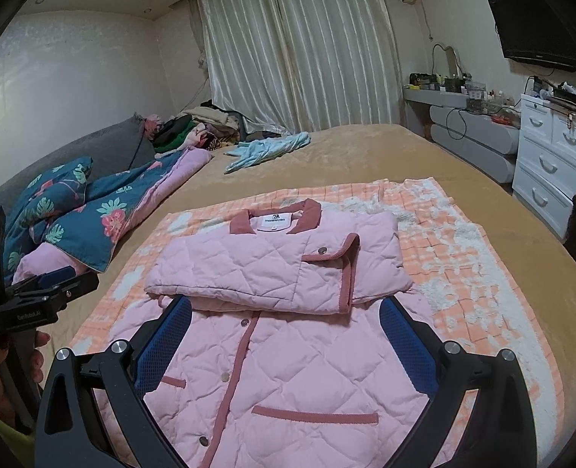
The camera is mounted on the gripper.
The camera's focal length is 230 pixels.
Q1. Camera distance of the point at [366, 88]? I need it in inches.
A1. 87.7 inches

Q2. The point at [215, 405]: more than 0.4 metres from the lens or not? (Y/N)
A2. N

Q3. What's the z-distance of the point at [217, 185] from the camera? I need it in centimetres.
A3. 104.2 centimetres

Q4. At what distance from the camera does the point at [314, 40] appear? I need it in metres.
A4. 1.955 metres

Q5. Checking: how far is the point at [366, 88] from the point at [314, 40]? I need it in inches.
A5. 33.1 inches

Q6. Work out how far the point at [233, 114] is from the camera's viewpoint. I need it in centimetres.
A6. 238.9 centimetres

